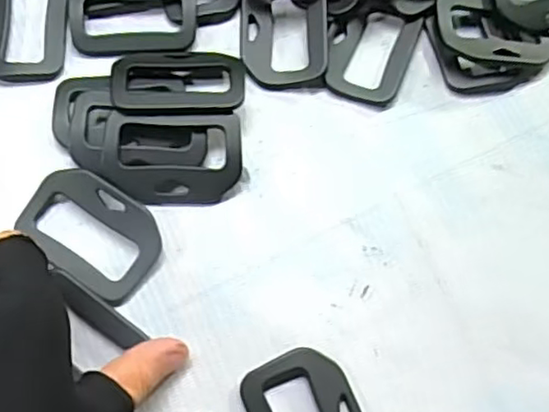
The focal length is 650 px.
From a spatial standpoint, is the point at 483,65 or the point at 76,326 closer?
the point at 76,326

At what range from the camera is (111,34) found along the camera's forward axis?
31.2 centimetres

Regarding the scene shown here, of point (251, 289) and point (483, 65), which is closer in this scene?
point (251, 289)

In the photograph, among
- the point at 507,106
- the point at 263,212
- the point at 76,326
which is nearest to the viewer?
the point at 76,326

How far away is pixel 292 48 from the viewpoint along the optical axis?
318mm

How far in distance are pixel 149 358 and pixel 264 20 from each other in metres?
0.17

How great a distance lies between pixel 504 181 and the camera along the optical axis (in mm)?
302

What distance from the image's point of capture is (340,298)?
0.28 metres

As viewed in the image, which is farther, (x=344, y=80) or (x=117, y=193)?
(x=344, y=80)

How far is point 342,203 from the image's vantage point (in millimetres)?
292

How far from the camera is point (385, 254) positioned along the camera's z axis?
11.20 inches

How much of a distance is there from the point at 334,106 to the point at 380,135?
26 millimetres

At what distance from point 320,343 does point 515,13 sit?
0.19 meters

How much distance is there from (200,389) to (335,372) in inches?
2.16

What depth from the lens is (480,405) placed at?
26.5 centimetres

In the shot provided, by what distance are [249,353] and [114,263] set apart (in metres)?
0.07

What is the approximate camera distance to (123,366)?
23.3cm

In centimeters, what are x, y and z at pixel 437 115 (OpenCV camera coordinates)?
(7.7, -4.3, 31.2)

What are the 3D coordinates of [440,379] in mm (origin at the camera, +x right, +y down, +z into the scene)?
(67, 71, 267)

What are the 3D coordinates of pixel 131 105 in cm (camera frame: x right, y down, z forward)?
(-6.4, -4.5, 28.5)

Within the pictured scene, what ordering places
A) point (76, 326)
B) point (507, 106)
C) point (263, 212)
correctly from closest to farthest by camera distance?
point (76, 326) < point (263, 212) < point (507, 106)

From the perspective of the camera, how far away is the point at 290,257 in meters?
0.28

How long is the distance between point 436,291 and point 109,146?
0.15 meters
